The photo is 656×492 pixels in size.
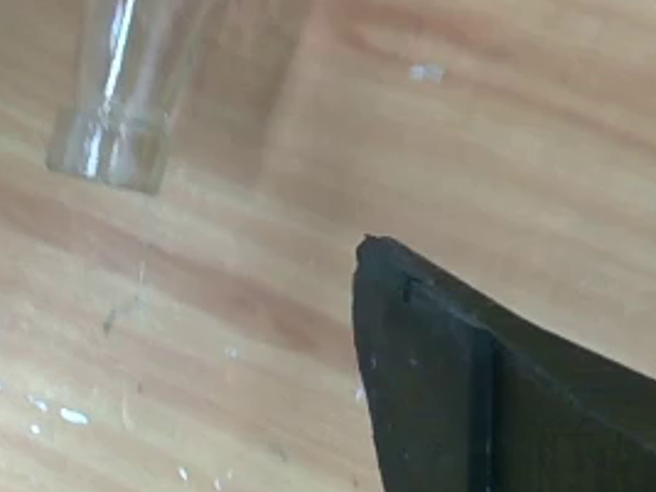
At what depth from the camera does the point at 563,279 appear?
330mm

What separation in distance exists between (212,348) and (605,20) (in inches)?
5.98

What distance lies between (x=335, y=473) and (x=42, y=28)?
6.52 inches

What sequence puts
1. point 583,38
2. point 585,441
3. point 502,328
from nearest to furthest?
point 585,441 → point 502,328 → point 583,38

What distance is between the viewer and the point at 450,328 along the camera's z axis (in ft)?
0.371

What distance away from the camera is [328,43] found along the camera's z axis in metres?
0.328

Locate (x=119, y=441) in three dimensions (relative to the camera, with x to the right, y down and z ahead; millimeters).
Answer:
(-66, 61, 334)

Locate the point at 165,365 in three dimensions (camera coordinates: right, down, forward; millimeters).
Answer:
(-51, 37, 333)

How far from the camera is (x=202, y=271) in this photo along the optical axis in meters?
0.331

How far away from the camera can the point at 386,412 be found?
0.454 feet

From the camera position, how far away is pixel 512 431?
99 millimetres

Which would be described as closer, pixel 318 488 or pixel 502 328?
pixel 502 328

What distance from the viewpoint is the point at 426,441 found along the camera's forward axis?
0.123 m

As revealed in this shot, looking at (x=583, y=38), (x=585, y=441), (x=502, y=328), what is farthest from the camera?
(x=583, y=38)

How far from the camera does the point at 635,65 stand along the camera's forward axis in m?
0.327

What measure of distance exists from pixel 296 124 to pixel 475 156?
0.176 ft

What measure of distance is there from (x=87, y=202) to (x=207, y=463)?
8.9cm

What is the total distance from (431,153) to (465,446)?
0.225 meters

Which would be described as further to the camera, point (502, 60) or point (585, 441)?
point (502, 60)

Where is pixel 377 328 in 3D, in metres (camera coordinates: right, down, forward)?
(0.006, 0.010, 0.142)

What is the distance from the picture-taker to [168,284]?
332mm

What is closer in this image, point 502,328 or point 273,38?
point 502,328

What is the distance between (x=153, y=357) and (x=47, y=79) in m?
0.095
